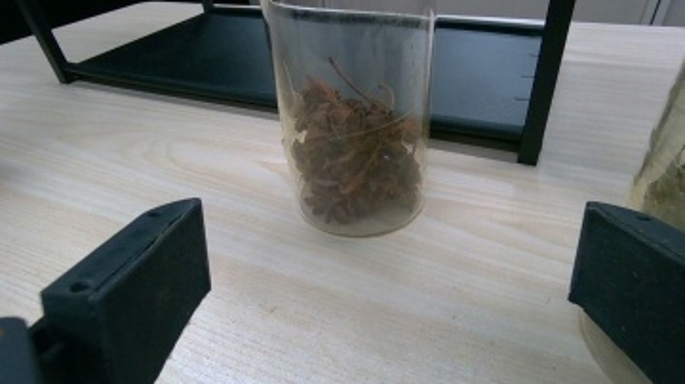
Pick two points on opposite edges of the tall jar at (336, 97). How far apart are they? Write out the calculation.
True span ≈ 6.1 cm
Endpoints: (278, 97), (429, 97)
Span in the image = 429 - 278 = 151 px
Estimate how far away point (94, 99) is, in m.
0.33
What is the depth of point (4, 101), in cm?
33.9
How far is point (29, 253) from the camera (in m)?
0.19
